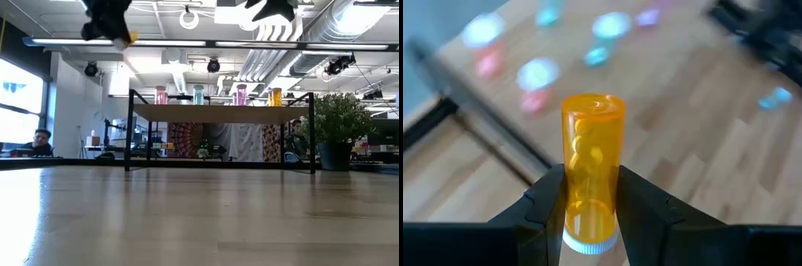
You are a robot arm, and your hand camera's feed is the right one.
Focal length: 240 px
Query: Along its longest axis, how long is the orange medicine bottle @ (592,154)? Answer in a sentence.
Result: It measures roughly 6.0 centimetres.
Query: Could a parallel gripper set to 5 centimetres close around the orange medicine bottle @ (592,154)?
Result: Yes.
